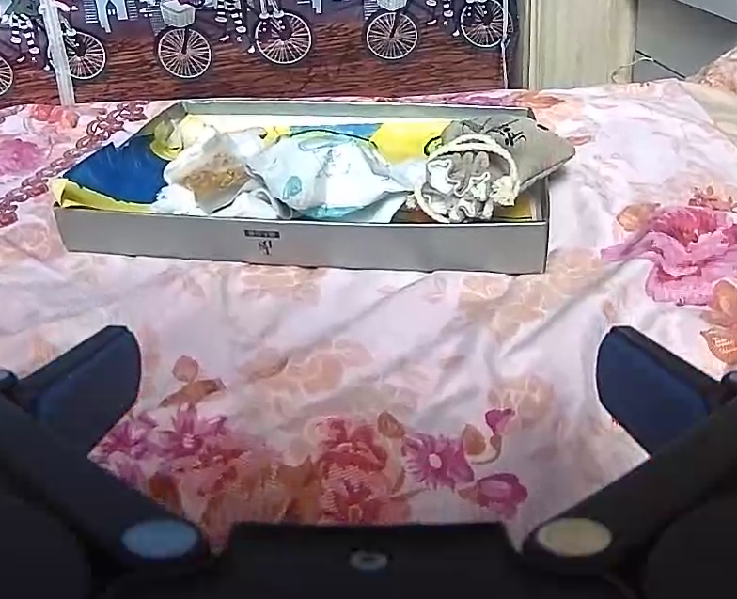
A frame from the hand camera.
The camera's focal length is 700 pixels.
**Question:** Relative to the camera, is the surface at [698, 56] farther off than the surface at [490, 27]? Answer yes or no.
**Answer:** no

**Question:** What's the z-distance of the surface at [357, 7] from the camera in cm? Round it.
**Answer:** about 102 cm

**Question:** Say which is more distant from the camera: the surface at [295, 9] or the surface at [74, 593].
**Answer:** the surface at [295, 9]

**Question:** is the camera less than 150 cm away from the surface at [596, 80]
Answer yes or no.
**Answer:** yes

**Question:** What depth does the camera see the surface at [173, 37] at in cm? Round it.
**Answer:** about 99 cm

